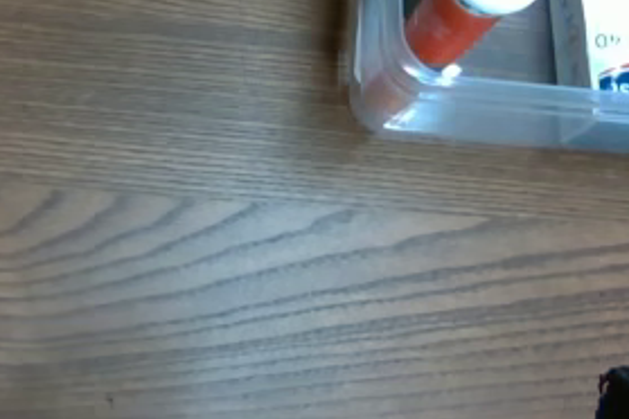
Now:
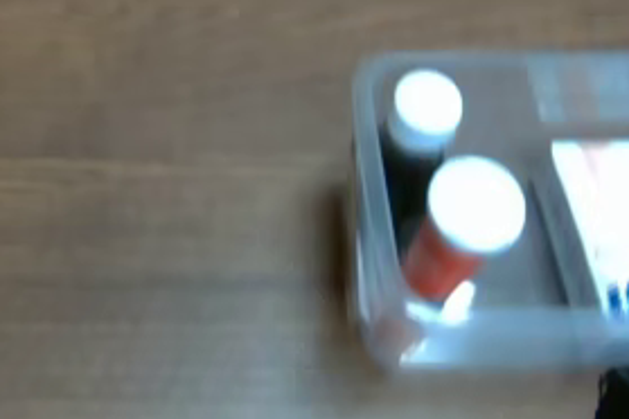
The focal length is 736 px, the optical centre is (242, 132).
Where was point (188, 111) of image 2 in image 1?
out of view
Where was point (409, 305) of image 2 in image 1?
[406, 67]
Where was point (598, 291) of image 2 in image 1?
[591, 76]
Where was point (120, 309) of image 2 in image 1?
[108, 51]
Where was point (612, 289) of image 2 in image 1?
[605, 76]
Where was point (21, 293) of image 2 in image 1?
[6, 26]
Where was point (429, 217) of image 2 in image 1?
out of view
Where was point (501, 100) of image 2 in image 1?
out of view
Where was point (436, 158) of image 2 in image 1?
out of view
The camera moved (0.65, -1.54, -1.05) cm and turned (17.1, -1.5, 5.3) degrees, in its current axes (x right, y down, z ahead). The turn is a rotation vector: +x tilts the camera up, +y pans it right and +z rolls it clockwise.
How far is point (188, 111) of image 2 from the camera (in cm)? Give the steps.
In image 1: out of view, so can't triangulate
Depth by eye: about 44.5 cm
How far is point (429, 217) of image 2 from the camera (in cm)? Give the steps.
In image 1: out of view, so can't triangulate
Depth by eye: about 26.1 cm
